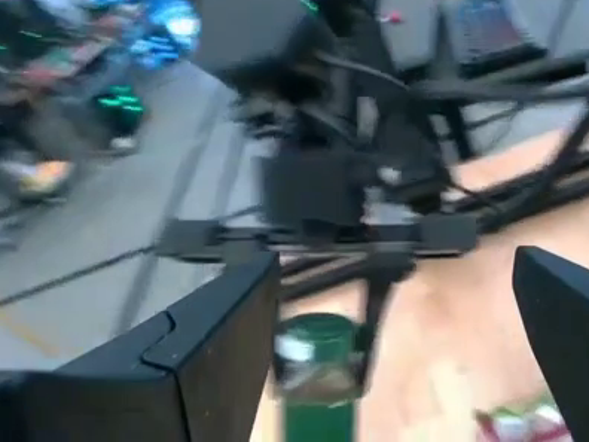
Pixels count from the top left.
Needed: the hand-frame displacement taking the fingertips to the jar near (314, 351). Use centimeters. Left by 2.8 centimetres / down by 11.5 centimetres / forward by 10.9 centimetres.
